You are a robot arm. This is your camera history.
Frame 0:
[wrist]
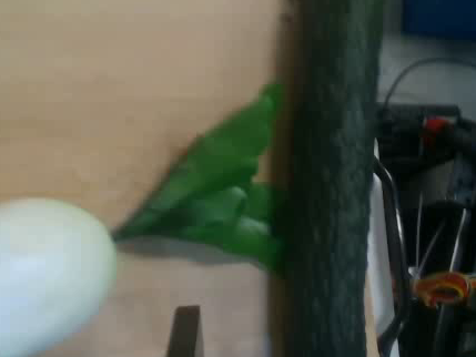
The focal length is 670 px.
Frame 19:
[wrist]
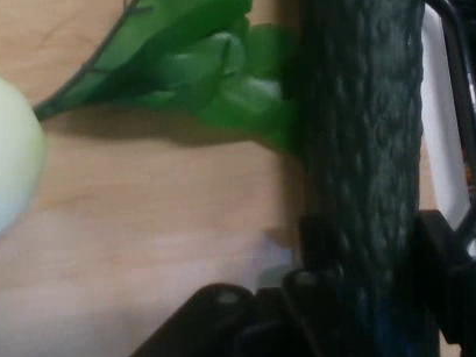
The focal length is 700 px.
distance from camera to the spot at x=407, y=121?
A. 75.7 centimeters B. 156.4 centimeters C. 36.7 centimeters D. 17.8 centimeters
D. 17.8 centimeters

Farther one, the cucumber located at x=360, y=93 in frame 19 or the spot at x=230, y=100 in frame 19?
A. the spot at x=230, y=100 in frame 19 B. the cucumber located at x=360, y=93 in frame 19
A. the spot at x=230, y=100 in frame 19

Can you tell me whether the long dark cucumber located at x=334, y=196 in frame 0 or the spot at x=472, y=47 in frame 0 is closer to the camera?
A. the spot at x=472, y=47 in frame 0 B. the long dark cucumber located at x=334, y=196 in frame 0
B. the long dark cucumber located at x=334, y=196 in frame 0

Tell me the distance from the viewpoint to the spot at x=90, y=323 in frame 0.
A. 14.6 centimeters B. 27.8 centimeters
B. 27.8 centimeters

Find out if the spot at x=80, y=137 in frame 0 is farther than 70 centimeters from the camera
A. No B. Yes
A. No

